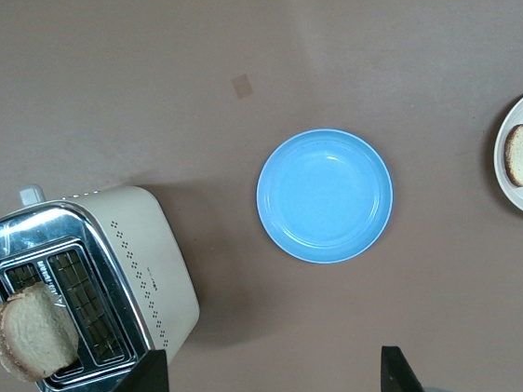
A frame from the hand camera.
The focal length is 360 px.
shift to point the jaws at the blue plate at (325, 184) - 1.9 inches to the right, 3.1 inches up
distance from camera to the toaster - 15.3 inches
required lateral move for the toaster - Left
wrist cam up-down from the gripper axis to the toaster - 0.4 inches up
fingertip advance needed to reach the blue plate - 15.1 inches
